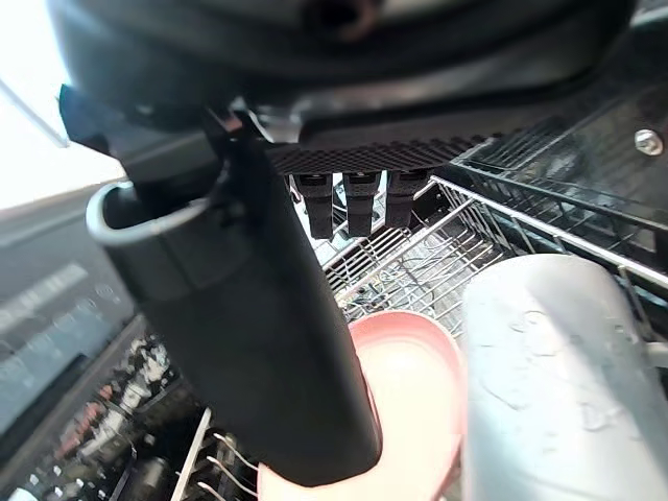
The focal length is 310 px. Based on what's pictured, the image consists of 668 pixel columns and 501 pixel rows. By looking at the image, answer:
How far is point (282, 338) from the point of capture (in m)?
0.063

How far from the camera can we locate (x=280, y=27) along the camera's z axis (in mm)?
42

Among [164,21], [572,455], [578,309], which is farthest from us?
[578,309]

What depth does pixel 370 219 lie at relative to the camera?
0.536 ft

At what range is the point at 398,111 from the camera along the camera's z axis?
5.3cm

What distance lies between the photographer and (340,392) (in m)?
0.074

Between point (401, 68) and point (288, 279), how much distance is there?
0.131 ft

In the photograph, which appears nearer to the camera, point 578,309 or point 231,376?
point 231,376

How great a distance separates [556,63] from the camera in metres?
0.046

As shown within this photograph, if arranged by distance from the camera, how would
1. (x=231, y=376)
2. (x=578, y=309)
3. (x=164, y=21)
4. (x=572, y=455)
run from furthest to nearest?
(x=578, y=309)
(x=572, y=455)
(x=231, y=376)
(x=164, y=21)

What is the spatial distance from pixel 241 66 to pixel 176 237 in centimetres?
2.7

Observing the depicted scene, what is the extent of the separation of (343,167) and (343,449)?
0.075 meters

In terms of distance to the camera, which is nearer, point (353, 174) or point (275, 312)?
point (275, 312)

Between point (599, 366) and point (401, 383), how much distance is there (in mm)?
213

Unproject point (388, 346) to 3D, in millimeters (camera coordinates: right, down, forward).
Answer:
(55, 99, 342)

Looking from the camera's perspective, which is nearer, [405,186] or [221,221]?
[221,221]

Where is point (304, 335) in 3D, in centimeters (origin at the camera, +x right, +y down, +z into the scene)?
(-0.7, 1.7, 6.5)

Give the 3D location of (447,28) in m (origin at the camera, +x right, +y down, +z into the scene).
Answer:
(0.014, -0.030, 0.042)

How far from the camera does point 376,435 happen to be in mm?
88

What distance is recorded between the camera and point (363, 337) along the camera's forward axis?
1.170 feet

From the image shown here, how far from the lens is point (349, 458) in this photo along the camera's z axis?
0.267 feet
